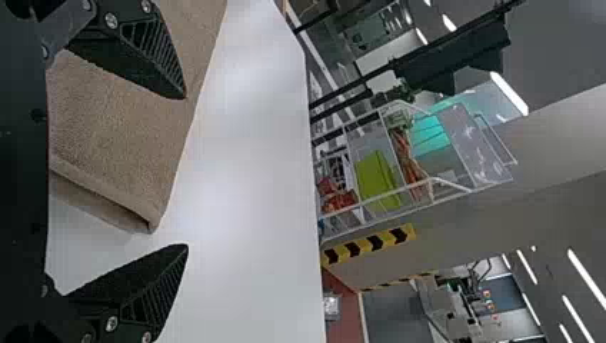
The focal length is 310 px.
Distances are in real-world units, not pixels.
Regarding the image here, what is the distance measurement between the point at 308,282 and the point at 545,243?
8.922ft

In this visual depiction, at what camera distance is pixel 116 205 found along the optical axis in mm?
280

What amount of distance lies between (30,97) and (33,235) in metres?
0.042

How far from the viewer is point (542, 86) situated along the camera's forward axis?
392.7cm

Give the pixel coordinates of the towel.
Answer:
[122,135]

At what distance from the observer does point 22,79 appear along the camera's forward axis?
0.093 metres

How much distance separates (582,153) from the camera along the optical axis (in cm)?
199.1

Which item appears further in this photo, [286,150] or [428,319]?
[428,319]

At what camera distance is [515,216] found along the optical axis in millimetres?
2180

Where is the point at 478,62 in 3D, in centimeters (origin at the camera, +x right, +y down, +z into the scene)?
(123.1, -78.1, 222.4)

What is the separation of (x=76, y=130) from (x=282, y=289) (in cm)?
33.3

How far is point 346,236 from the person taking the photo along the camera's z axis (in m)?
2.462

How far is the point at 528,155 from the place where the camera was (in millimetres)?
2170

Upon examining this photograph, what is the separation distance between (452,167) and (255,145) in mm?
2241

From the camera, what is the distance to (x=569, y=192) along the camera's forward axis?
6.597ft

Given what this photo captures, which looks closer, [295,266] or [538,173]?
[295,266]

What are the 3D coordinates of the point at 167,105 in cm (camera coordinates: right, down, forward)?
(-17.0, -7.9, 37.6)
